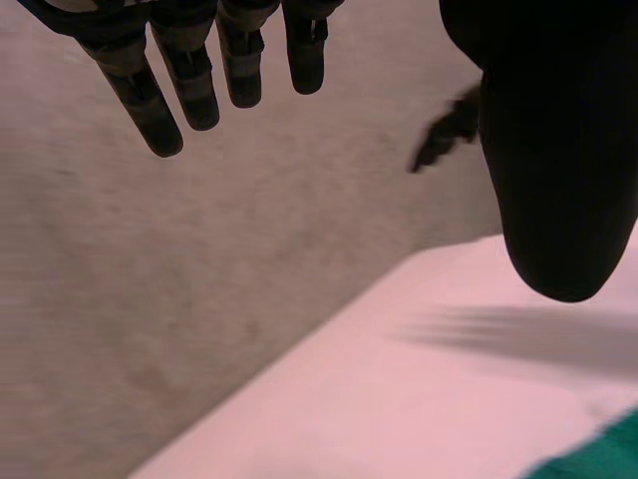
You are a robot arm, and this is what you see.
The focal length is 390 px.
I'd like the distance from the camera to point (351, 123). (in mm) 868 millimeters or so.
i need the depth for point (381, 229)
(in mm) 886 millimeters from the camera.
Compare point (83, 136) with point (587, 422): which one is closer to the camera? Looks like point (587, 422).
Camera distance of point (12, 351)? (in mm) The camera is 500 millimeters from point (12, 351).
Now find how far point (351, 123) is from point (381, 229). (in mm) approx 245 millimeters
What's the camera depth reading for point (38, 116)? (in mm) About 540 millimeters from the camera.
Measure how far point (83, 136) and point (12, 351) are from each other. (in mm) Just about 309 millimeters.
